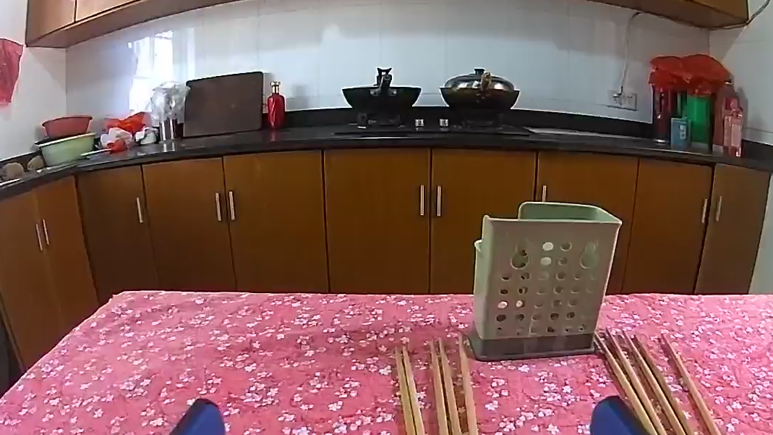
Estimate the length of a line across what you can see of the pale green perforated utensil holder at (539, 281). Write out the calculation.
Actual size: about 15.7 cm
Opposite edges: (535, 357), (552, 203)
Size in the image = sqrt((552 - 535)^2 + (357 - 203)^2) = 155 px
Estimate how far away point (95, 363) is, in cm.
38.5
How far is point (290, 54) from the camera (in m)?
1.880
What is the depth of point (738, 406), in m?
0.328
